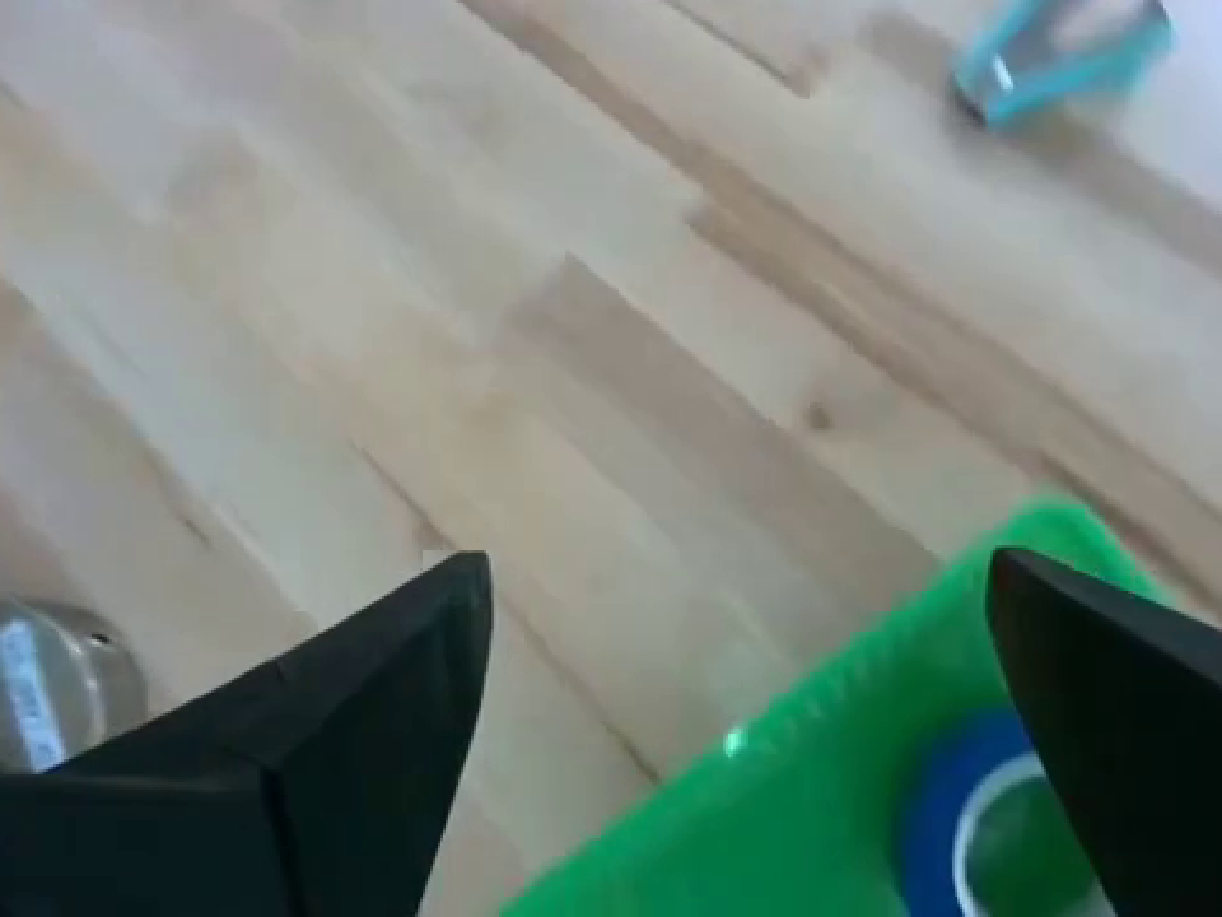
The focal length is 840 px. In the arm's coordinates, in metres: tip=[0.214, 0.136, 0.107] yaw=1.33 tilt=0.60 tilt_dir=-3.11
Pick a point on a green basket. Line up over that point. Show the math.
Green basket: at (841, 739)
Spot straight below the gripper: (802, 620)
Gap right in the picture ≈ 0.010 m
Gap up in the picture ≈ -0.031 m
Picture right, in the arm's axes = (cos(yaw), sin(yaw)) = (cos(1.33), sin(1.33)) = (0.238, 0.971)
Picture up, in the arm's axes = (-sin(yaw), cos(yaw)) = (-0.971, 0.238)
Move = gap right × picture right + gap up × picture up = 0.010 × (0.238, 0.971) + (-0.031) × (-0.971, 0.238) = (0.032, 0.002) m
Target = tip + move = (0.214, 0.136) + (0.032, 0.002) = (0.246, 0.138) m
Distance to move = √(0.032² + 0.002²) = 0.032 m
Lined up before the move (within 0.02 m)? 0.032 ≥ 0.02, so no
